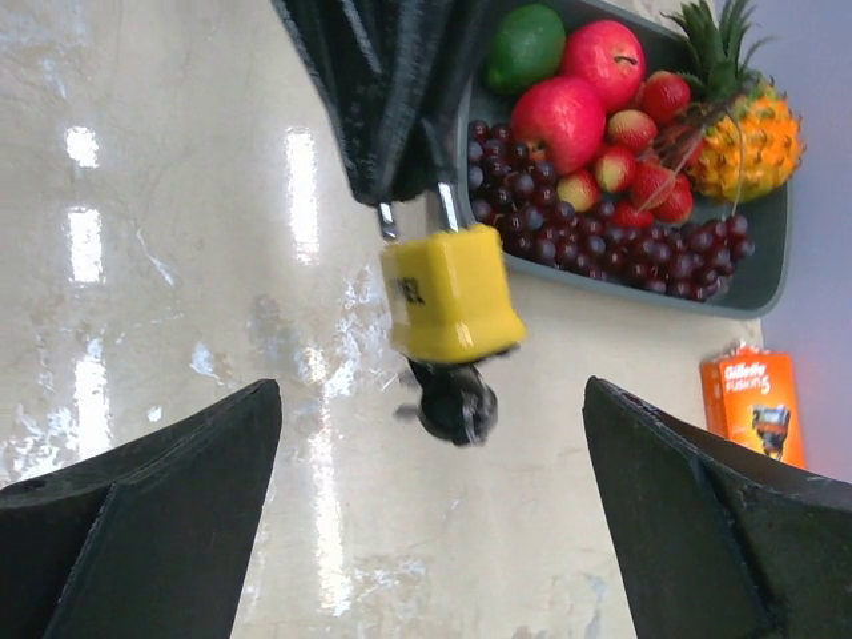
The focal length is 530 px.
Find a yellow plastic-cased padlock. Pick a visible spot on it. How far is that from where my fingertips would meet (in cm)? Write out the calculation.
Where the fingertips would meet: pixel (431, 390), depth ≈ 14.9 cm
Yellow plastic-cased padlock: pixel (454, 316), depth ≈ 14.1 cm
Ahead = object depth − fingertip depth = 14.1 − 14.9 = -0.8 cm
Right of the fingertips ≈ 0.6 cm
Down from the fingertips ≈ -2.1 cm
Total distance = √(ahead² + right² + down²) = √((-0.8)² + 0.6² + (-2.1)²) = 2.3 cm
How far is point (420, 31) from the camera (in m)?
0.126
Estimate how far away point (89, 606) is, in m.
0.069
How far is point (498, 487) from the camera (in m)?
0.444
